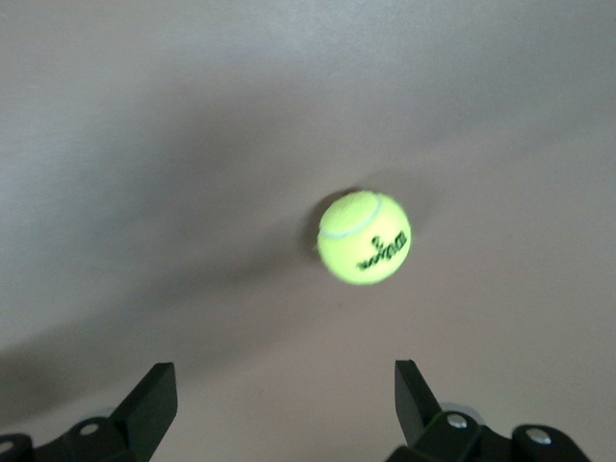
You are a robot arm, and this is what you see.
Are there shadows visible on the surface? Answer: Yes, there are.
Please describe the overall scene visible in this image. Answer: A bright yellow-green tennis ball with dark lettering rests on a plain, pale grey surface. Two black gripper fingers extend into view from the bottom edge, and soft shadows fall across the surface.
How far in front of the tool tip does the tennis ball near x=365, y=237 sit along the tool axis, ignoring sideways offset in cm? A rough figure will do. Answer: Counting only the direction the gripper points, the tennis ball near x=365, y=237 is ahead of the jaw tips by 9 cm.
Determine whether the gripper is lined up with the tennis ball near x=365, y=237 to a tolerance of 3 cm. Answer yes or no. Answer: No
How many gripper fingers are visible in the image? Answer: Two gripper fingers.
